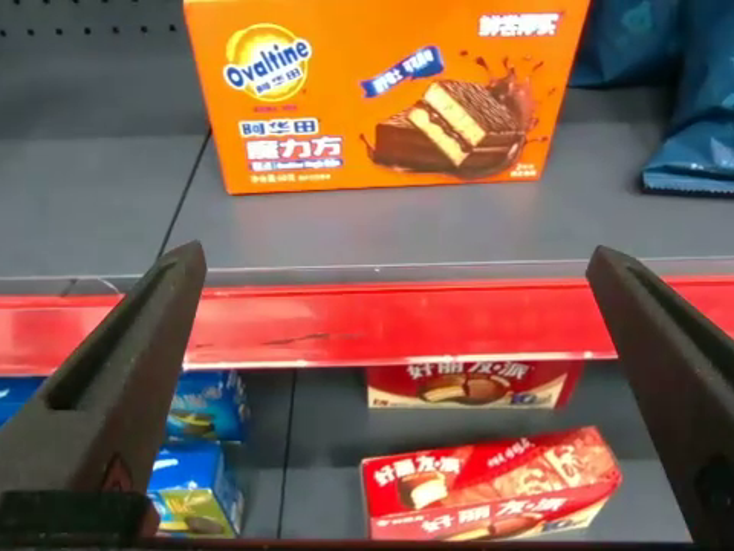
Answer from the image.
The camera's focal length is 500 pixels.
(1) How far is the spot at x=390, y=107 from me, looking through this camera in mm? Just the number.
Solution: 244
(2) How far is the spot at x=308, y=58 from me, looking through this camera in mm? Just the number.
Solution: 226
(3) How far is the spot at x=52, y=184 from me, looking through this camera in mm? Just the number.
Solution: 288
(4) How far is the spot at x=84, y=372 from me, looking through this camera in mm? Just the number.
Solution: 83
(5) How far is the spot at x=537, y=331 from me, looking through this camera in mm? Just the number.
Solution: 243
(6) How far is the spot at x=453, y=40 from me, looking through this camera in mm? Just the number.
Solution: 223
